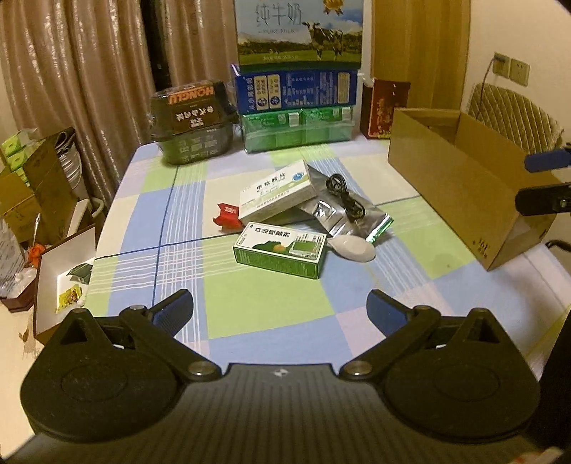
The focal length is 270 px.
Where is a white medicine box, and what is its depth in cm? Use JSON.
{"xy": [277, 191], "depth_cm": 39.7}
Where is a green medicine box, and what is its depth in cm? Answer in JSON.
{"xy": [281, 254], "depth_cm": 33.2}
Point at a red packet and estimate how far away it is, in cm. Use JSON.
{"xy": [227, 216], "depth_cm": 40.2}
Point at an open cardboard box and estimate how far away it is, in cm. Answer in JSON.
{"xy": [460, 178], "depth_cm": 33.8}
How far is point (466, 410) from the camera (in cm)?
3.6
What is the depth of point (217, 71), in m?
1.29
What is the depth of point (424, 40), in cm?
66.4
